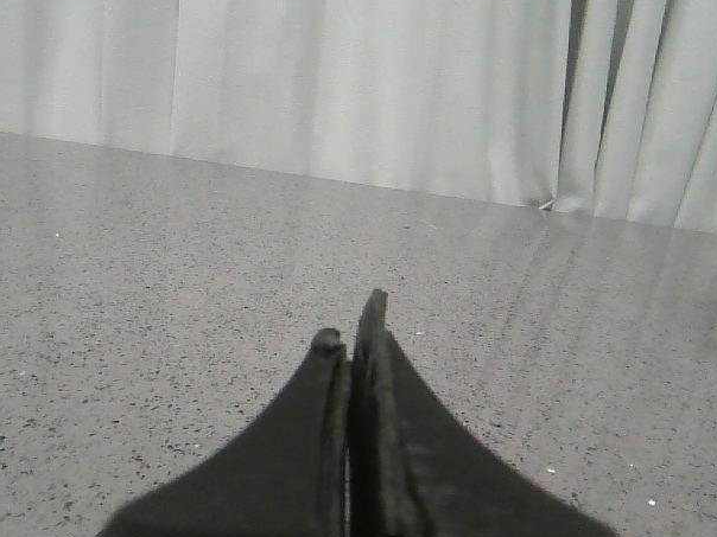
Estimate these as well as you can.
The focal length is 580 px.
Query: Tell me if the spot at <268, 58> is beyond 1000mm from the camera. Reply YES or NO.
Result: NO
Query: What's the depth to the spot at <708, 387> (millimetres)? A rough figure will do. Leave out the unit.
Result: 376
Query: What's the 3D distance the spot at <268, 58> to the spot at <313, 122> (millimetres)? A rough figure will do. Leave out the unit.
Result: 98
Query: How far is the spot at <238, 5> from me, looking through this camera (millimetres)? A rough figure will do. Leave out the unit.
Result: 712
